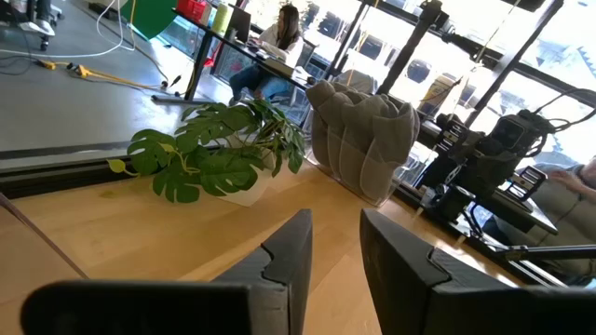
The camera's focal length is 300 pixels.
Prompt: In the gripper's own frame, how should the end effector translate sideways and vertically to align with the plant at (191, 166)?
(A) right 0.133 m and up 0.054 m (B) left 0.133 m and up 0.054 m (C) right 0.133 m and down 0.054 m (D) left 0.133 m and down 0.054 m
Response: D

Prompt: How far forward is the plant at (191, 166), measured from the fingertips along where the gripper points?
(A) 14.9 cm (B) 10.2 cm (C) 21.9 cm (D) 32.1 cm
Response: C

